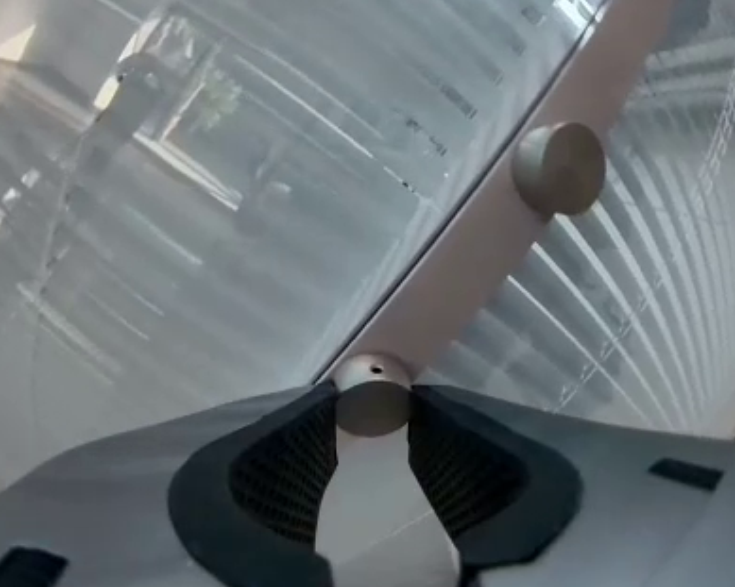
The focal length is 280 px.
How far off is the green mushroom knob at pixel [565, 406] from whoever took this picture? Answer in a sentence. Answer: This image doesn't seem to have a green mushroom knob in it.
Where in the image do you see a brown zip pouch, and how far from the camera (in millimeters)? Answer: There isn't a brown zip pouch in this view.
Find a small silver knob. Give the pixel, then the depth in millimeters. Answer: [375, 395], 107 mm
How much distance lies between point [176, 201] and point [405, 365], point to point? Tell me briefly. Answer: approx 130 mm
